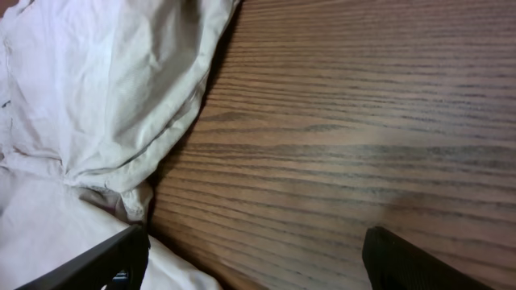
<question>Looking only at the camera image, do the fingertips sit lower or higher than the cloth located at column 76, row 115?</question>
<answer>In the camera image, the fingertips appear lower than the cloth located at column 76, row 115.</answer>
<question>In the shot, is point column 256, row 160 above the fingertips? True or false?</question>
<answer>True.</answer>
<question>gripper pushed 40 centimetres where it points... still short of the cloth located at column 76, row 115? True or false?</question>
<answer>false</answer>
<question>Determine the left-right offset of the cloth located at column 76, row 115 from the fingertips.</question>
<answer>About 192 millimetres to the left.</answer>
